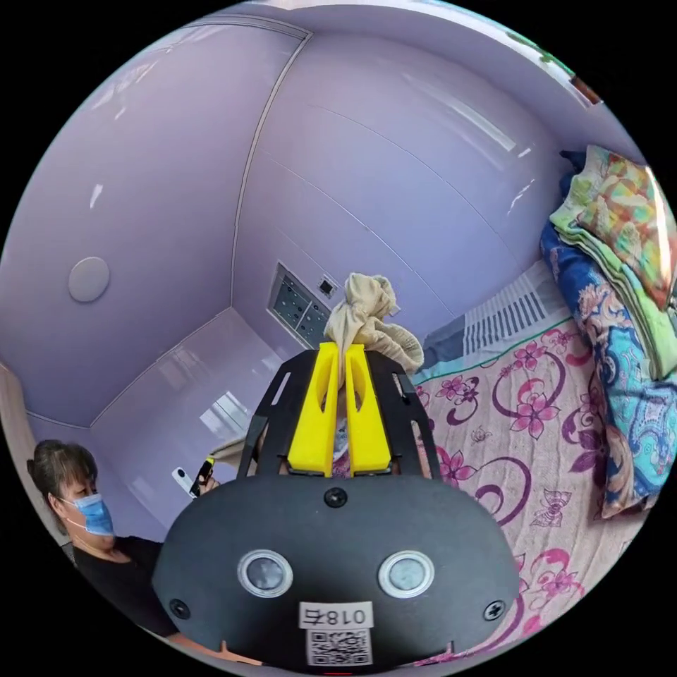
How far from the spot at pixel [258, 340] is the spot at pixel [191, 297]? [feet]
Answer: I'd say 4.3 feet.
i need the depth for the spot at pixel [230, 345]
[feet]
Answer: Depth: 9.9 feet.
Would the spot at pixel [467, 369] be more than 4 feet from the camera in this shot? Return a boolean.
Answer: False
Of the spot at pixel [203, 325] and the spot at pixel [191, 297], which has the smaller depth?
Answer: The spot at pixel [191, 297] is in front.
